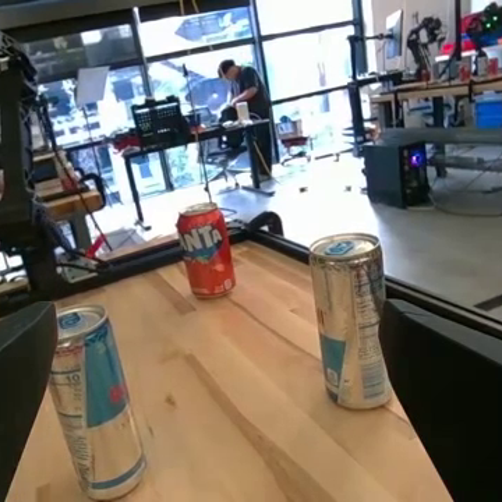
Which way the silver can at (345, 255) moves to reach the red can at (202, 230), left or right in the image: left.
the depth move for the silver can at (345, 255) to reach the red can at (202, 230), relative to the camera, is farther
